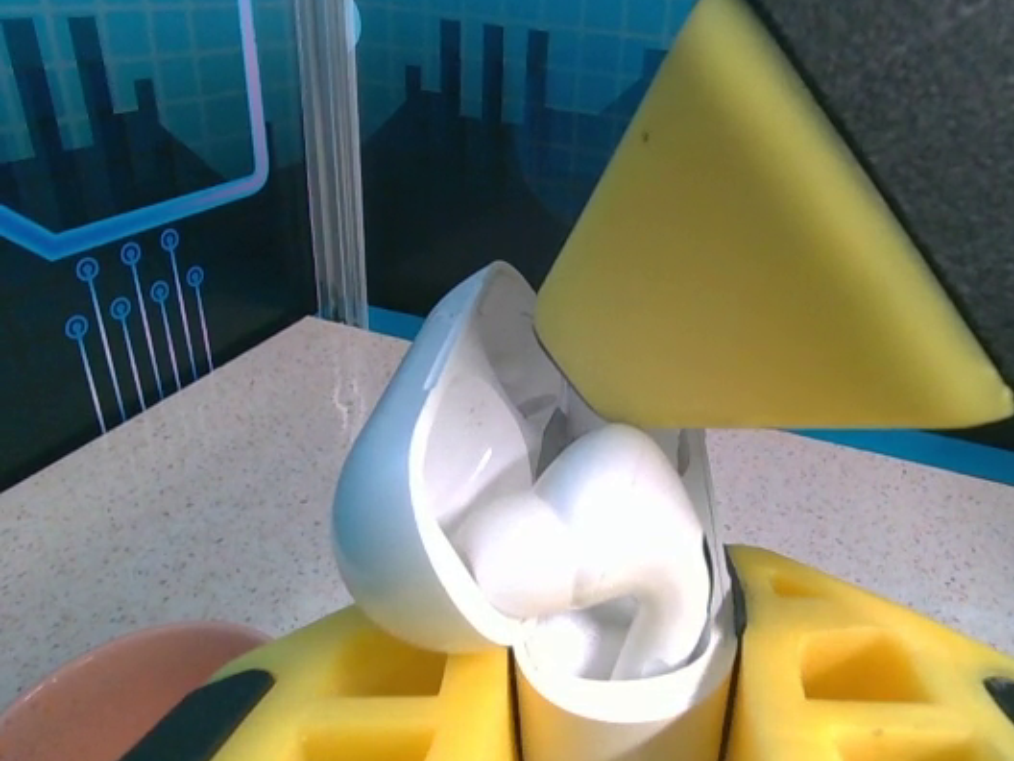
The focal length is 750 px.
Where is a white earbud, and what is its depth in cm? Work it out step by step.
Location: (607, 527)
Endpoints: (542, 477), (673, 667)
Size in the image = √((673 − 542)² + (667 − 477)²) = 231 px
Actual size ≈ 2.2 cm
Distance from the camera = focal length × actual size / size in the image = 750 × 2.2 / 231 = 7.1 cm
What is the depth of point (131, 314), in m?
0.58
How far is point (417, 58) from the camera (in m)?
0.70
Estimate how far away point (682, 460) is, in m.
0.08
